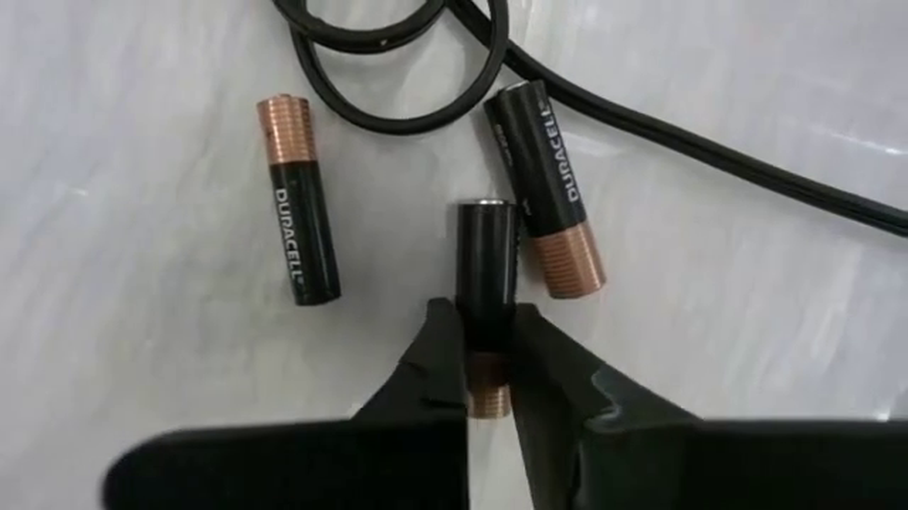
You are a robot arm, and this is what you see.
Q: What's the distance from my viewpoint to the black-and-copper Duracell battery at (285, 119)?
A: The camera is 9.4 centimetres from the black-and-copper Duracell battery at (285, 119).
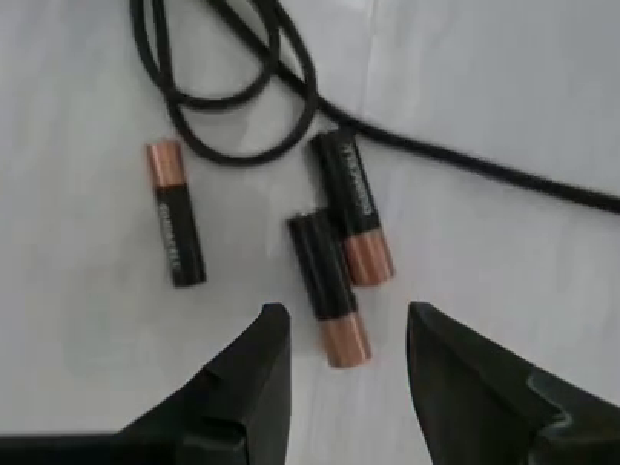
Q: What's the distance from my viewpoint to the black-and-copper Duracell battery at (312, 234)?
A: The camera is 15.0 centimetres from the black-and-copper Duracell battery at (312, 234).
